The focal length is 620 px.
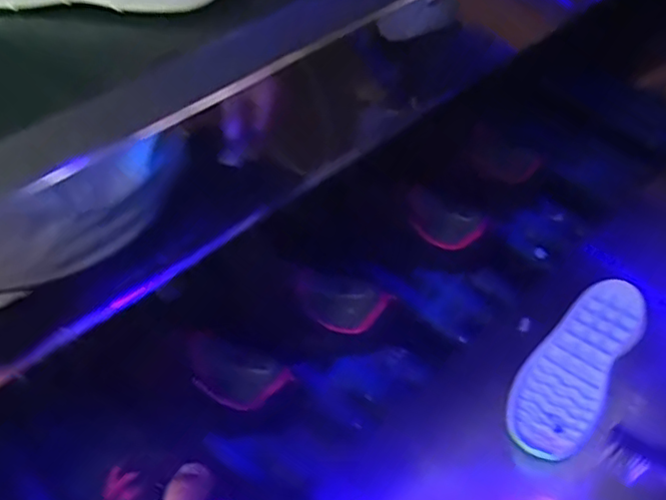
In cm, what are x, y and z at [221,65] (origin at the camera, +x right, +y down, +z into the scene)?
(-6.5, -11.3, 41.1)

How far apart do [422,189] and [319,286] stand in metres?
0.163

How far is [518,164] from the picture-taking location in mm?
742

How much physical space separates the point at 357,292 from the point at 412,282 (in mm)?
137

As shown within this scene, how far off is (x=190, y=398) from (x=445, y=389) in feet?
0.811

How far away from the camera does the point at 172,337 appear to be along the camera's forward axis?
61.4 cm

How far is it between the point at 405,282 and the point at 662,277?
47.8 centimetres

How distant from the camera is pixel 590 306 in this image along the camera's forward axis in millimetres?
591

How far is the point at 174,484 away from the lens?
1.334 feet

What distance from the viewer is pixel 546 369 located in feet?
1.827

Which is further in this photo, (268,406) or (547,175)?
(547,175)

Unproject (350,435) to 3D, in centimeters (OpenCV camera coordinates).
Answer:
(1.9, 18.3, 61.5)

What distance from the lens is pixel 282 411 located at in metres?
0.609

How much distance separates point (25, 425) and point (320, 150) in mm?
704

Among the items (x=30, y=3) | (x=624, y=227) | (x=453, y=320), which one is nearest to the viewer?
(x=30, y=3)

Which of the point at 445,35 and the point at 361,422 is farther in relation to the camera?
the point at 445,35

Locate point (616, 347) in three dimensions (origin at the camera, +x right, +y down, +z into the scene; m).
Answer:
(0.272, 0.093, 0.555)

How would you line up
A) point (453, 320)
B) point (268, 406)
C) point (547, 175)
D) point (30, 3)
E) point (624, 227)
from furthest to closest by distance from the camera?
point (624, 227)
point (547, 175)
point (453, 320)
point (268, 406)
point (30, 3)

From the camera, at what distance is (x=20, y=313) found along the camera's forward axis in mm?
912

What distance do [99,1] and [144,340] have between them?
1.032ft

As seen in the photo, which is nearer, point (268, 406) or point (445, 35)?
point (268, 406)

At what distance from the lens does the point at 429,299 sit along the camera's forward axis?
0.702 meters

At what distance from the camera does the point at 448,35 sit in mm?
960
